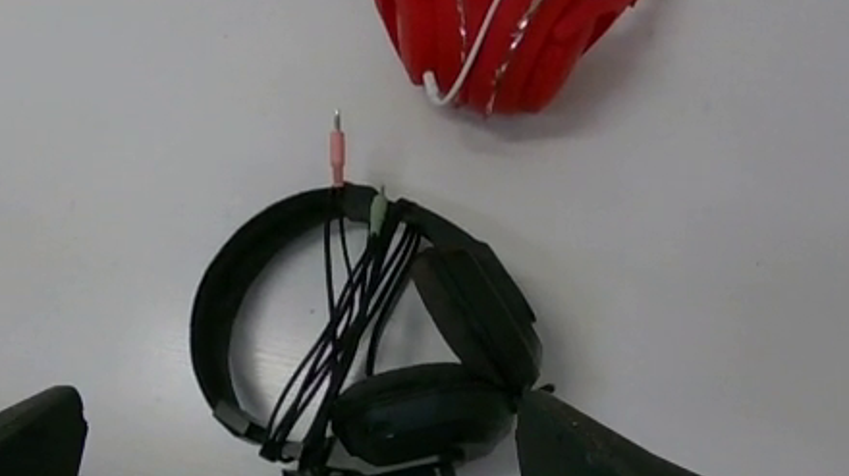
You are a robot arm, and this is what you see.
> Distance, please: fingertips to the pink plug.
The gap is 0.349 metres.
